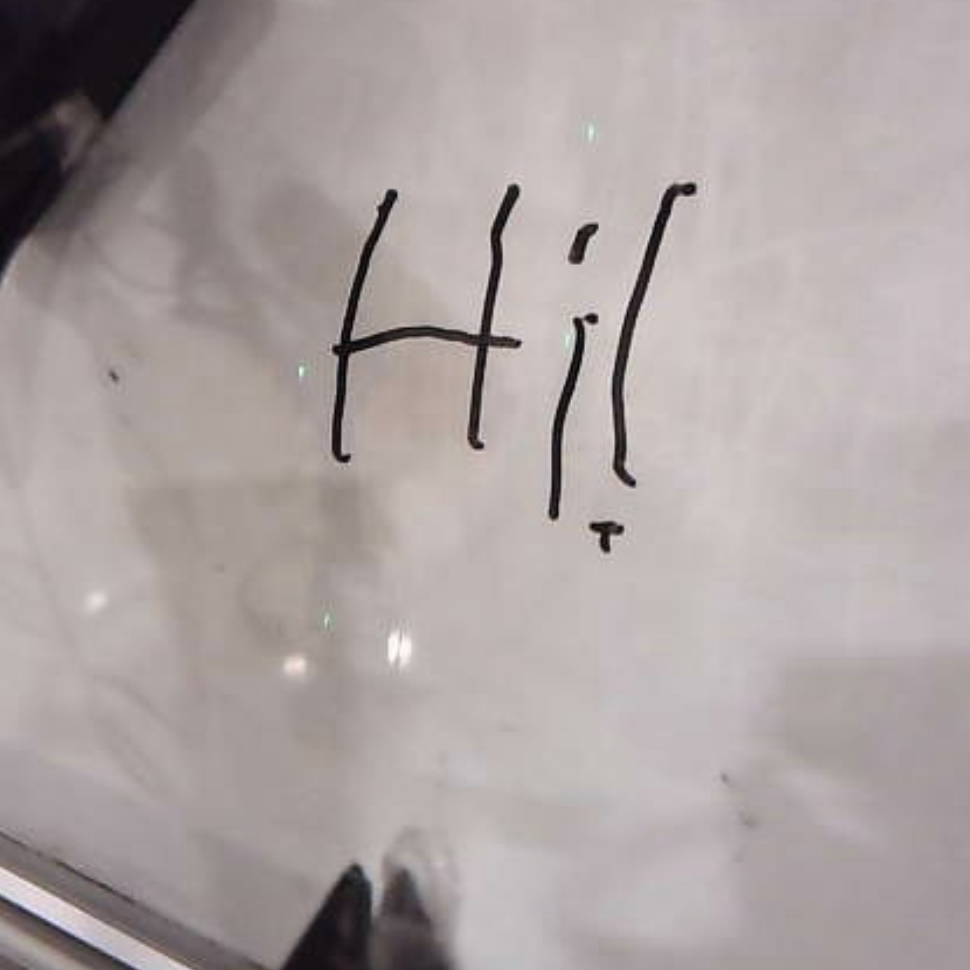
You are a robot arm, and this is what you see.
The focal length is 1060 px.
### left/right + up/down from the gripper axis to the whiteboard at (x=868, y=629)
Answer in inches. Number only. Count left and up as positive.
(-4.1, -3.2)

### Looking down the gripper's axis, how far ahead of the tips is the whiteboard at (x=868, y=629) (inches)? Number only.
5.5

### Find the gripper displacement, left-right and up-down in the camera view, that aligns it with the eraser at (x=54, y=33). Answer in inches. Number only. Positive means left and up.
(4.3, 1.3)

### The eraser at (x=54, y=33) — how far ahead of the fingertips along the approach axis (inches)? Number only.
9.8

